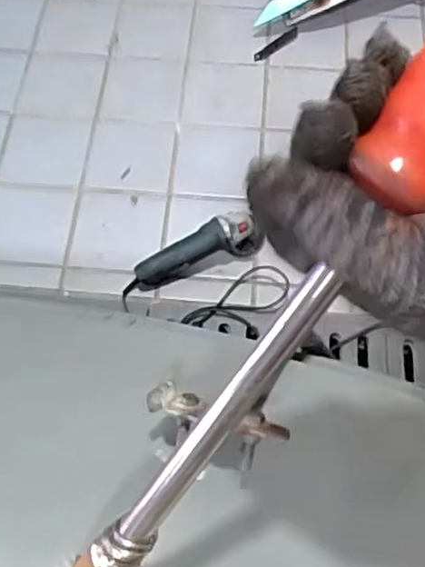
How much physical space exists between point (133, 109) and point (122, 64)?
111 mm

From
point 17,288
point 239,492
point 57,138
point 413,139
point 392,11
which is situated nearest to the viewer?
point 413,139

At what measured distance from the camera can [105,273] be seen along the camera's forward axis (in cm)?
143.4

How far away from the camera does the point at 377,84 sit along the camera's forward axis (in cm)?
23.0

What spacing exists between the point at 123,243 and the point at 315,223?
1292 millimetres

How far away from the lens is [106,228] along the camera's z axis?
1.50m

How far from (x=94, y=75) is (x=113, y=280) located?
55.1 centimetres

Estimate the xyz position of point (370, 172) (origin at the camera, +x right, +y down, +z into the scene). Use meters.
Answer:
(0.055, -0.039, 0.232)

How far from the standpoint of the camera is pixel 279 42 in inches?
68.36

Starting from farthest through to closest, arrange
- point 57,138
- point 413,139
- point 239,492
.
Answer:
point 57,138 > point 239,492 > point 413,139

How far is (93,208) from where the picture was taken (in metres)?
1.50

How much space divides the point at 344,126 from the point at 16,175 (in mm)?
1407

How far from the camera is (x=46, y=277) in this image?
1408mm

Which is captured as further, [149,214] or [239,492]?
[149,214]

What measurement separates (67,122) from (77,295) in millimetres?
461

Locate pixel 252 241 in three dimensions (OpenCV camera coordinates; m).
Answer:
(0.085, -0.091, 1.426)

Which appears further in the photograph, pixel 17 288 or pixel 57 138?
pixel 57 138

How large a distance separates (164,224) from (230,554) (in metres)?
1.17

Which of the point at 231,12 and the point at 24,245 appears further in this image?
the point at 231,12

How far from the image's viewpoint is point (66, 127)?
5.227 feet

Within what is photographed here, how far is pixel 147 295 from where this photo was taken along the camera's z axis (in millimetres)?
1402

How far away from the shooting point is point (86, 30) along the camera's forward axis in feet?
5.80

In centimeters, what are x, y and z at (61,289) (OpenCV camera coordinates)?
(-32.4, 1.2, 141.9)
